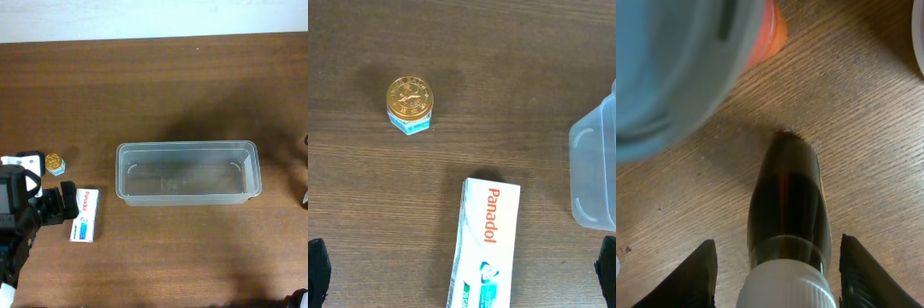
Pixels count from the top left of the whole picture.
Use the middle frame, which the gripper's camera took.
- Estimate how far the gold lid at (409, 102) sits to the left or right of the gripper tips. A rough figure will do.
- left by 2in
- What's the along-axis gap between the gripper tips and the gold lid at (409, 102)? A rough figure will do.
- approximately 6in
- If the jaws kept going straight ahead, would they pass within 2in of the white Panadol box at (486, 231)?
- no
- Tell me the distance between the camera and the white Panadol box at (486, 231). A rough figure will do.
- approximately 10in
